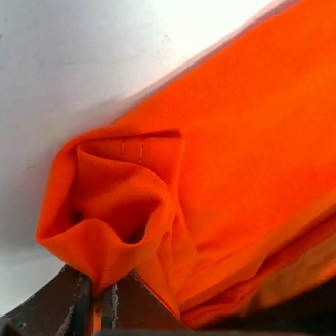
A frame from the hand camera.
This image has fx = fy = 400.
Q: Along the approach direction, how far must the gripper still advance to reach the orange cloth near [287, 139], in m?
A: about 0.042 m
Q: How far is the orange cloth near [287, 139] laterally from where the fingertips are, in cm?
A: 7.2 cm right
